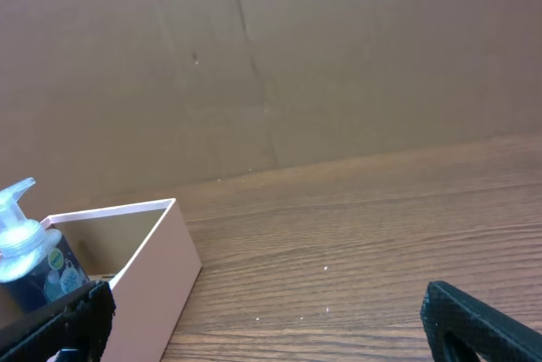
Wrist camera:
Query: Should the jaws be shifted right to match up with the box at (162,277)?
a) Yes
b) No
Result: b
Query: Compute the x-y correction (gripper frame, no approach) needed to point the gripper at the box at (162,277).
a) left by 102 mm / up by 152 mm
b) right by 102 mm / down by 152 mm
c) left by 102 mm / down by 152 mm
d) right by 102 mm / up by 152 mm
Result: c
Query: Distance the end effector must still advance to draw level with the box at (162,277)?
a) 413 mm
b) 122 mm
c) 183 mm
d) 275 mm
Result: c
